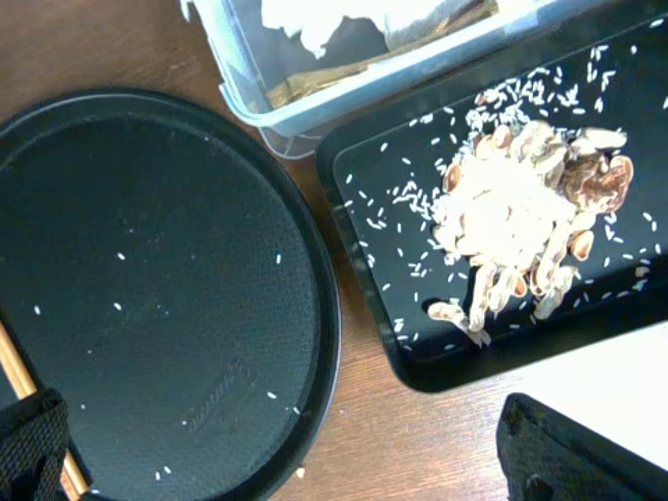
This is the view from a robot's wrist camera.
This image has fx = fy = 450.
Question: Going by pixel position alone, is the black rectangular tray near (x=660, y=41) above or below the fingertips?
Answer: Above

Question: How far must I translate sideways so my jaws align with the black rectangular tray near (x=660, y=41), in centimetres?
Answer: Right: 24.8 cm

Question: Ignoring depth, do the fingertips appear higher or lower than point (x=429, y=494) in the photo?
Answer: Higher

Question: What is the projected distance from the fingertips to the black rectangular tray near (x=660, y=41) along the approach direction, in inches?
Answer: Approximately 10.0 in

